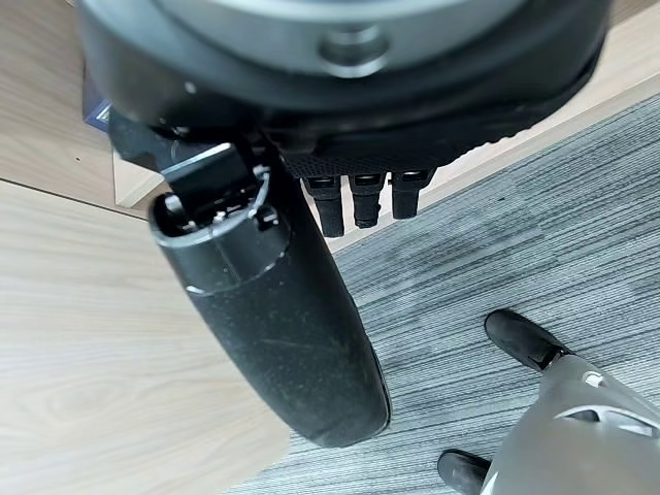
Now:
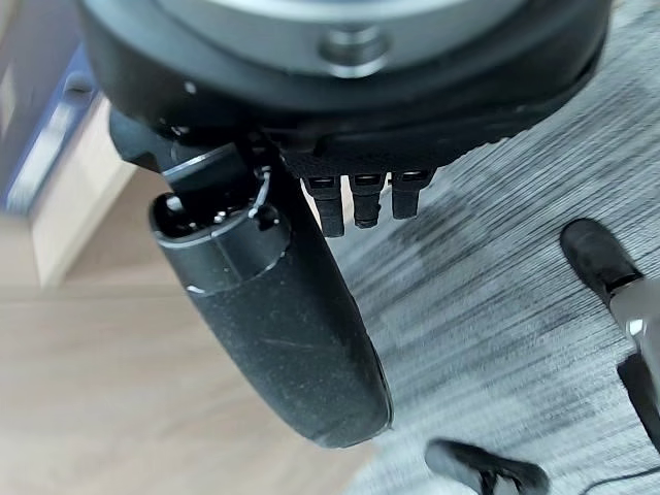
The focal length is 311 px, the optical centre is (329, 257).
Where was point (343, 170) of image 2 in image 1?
on the gripper
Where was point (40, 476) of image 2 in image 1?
[93, 393]
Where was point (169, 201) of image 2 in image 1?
on the gripper
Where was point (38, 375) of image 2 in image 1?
[112, 294]
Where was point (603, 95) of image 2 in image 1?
out of view
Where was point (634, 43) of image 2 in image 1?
out of view
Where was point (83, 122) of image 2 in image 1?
hidden
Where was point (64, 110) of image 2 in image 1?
hidden
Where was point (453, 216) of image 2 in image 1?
[528, 236]
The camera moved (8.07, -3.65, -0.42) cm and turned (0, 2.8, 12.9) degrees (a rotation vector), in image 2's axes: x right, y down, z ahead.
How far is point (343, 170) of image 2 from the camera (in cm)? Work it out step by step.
Match in image 1: it moves with the camera, so can't triangulate
Estimated depth ≈ 7.2 cm
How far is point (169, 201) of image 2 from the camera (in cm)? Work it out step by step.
Match in image 1: it moves with the camera, so can't triangulate
Estimated depth ≈ 6.2 cm
